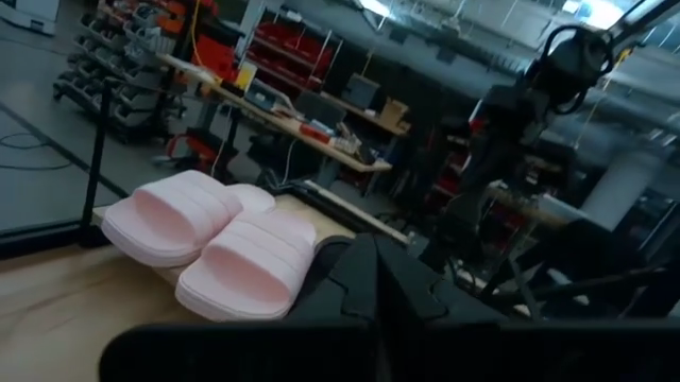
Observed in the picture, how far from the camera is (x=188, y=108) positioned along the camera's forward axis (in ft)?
11.02

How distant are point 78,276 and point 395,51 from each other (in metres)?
5.34

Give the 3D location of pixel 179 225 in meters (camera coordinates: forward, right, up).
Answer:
(0.341, -0.162, -0.031)

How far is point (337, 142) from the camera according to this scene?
248.7 centimetres

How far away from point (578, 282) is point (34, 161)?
2767 mm

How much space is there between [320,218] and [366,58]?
4879 mm

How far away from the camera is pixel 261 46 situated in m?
5.14

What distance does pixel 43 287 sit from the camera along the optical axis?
303 mm

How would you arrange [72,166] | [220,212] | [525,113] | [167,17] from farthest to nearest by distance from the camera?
[167,17] → [72,166] → [525,113] → [220,212]

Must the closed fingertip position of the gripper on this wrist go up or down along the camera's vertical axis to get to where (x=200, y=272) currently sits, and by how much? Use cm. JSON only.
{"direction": "down", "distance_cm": 5.0}

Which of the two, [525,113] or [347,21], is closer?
[525,113]

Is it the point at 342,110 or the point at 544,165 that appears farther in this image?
the point at 342,110

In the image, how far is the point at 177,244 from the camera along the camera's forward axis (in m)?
0.33

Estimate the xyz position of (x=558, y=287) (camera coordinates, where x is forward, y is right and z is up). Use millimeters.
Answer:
(674, 427, -183)

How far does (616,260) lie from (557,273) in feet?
1.39

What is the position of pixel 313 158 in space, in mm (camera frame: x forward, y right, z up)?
(2763, -226, 286)

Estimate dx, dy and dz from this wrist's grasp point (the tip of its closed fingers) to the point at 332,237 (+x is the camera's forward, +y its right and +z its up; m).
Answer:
(0.365, -0.024, -0.040)

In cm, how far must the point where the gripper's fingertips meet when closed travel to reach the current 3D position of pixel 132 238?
28.5

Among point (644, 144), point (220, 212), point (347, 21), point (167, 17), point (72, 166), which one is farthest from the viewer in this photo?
point (347, 21)

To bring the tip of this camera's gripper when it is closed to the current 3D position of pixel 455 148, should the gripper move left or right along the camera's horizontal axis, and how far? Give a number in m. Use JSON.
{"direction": "right", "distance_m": 0.171}

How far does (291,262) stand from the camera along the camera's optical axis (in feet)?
1.13

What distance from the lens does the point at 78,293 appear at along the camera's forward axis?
0.31m

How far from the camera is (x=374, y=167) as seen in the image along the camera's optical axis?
2.35 meters

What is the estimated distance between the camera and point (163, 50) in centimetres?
277.2

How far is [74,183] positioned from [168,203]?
2.28m

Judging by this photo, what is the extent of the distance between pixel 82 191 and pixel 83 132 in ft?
3.36

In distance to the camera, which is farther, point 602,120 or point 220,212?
point 602,120
